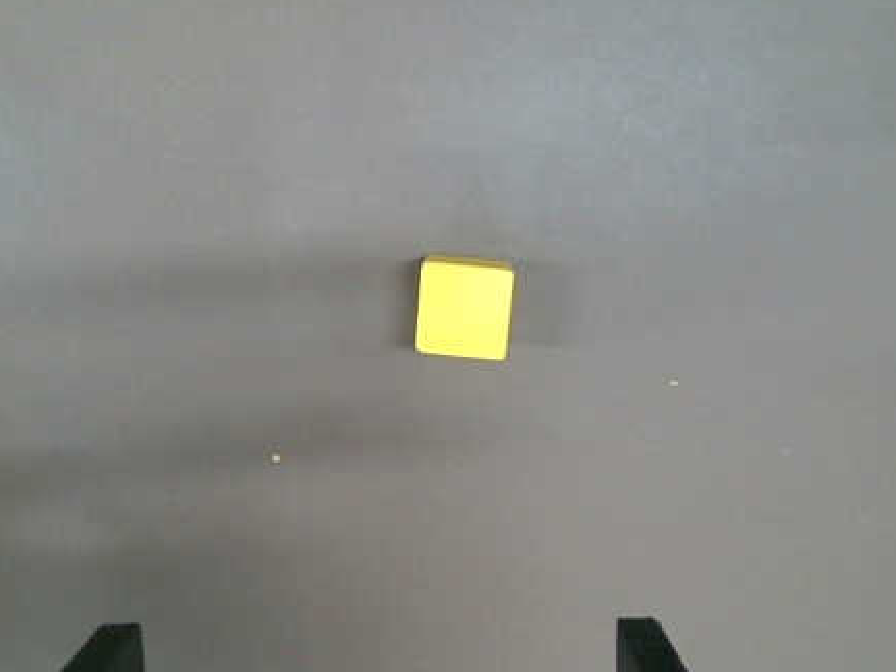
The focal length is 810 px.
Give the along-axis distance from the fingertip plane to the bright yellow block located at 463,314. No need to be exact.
28 centimetres.

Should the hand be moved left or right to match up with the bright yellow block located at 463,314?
Confirmed: right.

